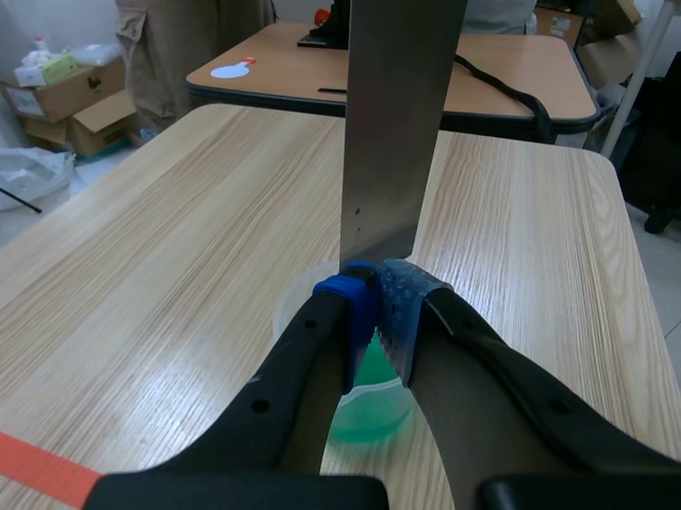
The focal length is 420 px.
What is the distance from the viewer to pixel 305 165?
1.715 ft

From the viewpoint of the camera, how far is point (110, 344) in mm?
326

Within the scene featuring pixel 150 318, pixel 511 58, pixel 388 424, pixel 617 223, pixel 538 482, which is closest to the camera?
pixel 538 482

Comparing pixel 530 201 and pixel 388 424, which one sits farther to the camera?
pixel 530 201

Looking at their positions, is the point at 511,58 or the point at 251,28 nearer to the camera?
the point at 511,58

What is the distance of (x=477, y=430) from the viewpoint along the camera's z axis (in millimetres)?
81

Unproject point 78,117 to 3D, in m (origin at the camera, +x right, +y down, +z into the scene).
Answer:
(-1.266, -0.697, 1.974)

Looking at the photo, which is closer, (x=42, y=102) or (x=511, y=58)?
(x=511, y=58)

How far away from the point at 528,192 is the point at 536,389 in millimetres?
447

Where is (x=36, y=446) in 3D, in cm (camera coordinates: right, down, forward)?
(-19.8, 11.9, 26.7)

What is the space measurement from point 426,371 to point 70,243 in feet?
1.430

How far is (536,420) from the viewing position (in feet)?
0.211

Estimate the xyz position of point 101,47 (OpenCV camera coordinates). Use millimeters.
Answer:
(-1190, -1065, 2034)

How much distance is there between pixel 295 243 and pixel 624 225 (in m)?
0.336

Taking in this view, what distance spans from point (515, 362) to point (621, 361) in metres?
0.294

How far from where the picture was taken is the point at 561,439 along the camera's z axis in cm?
6.0

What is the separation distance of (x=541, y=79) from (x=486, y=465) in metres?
0.793

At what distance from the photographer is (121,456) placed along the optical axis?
0.262 meters

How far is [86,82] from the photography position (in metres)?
1.973

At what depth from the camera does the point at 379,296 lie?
0.124 meters

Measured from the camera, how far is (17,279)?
0.382 meters

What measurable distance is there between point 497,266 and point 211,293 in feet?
0.846

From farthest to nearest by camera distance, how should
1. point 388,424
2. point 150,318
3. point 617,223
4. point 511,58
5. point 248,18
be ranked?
1. point 248,18
2. point 511,58
3. point 617,223
4. point 150,318
5. point 388,424
